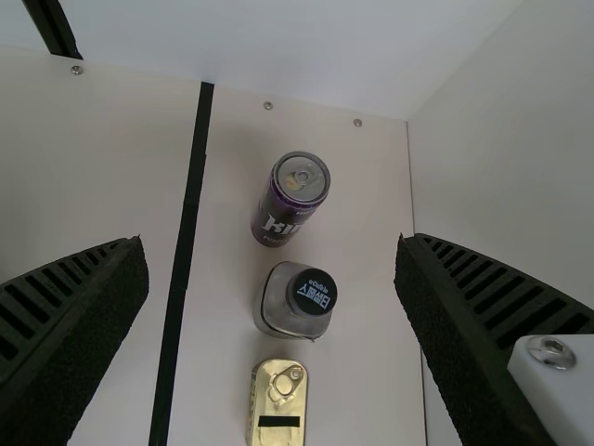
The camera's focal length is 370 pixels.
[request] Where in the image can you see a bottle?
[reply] [295, 302]
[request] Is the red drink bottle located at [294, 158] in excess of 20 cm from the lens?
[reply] not in this picture
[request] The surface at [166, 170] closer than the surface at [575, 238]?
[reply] nope
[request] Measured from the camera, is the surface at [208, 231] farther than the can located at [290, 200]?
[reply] yep
